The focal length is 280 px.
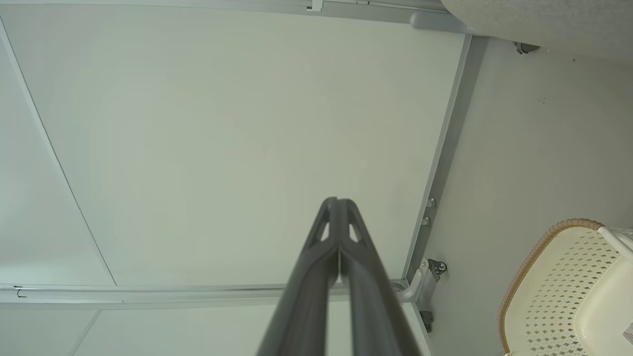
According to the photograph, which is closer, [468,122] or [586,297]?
[586,297]

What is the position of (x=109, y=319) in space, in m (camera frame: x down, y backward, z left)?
(0.472, -0.899, 0.686)

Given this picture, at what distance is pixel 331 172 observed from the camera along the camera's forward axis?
0.881 meters

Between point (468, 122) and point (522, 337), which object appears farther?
point (468, 122)

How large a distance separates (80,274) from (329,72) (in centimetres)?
118.7

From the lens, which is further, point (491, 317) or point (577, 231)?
point (491, 317)

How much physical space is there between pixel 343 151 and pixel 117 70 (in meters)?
0.648

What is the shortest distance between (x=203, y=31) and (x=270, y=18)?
170 millimetres

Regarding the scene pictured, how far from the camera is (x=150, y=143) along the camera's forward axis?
81.5 centimetres

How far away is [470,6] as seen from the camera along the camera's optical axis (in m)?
0.309

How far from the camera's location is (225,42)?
702 mm

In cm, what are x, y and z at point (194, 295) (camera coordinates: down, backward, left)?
(45.5, -105.9, 46.9)

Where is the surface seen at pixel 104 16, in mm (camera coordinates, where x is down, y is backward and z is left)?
(-393, -666, 514)

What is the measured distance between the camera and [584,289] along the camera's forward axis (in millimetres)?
414

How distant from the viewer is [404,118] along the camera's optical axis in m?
0.805

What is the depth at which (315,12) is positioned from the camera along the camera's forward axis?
67.6cm

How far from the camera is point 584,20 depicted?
0.587ft

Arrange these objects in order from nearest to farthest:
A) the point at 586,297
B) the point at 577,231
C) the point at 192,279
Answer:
the point at 577,231, the point at 586,297, the point at 192,279

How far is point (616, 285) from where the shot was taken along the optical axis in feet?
1.261

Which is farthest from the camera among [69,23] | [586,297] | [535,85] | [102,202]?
[102,202]

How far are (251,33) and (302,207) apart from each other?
0.539 m

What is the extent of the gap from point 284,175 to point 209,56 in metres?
0.387

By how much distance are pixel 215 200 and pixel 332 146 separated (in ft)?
1.398
